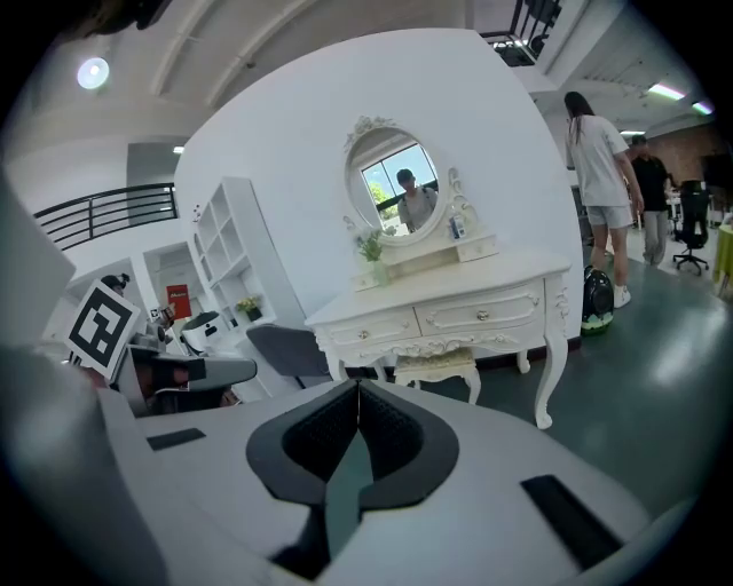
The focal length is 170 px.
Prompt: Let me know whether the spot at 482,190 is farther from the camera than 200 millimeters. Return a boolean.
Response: true

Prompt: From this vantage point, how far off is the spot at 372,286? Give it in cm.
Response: approx. 86.7 centimeters

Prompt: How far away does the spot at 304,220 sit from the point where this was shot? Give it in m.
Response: approx. 1.033 meters

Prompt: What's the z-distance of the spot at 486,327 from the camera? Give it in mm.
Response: approx. 452 millimeters

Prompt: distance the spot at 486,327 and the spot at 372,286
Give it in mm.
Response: approx. 543 millimeters

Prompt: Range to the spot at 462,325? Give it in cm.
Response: approx. 49.0 centimeters

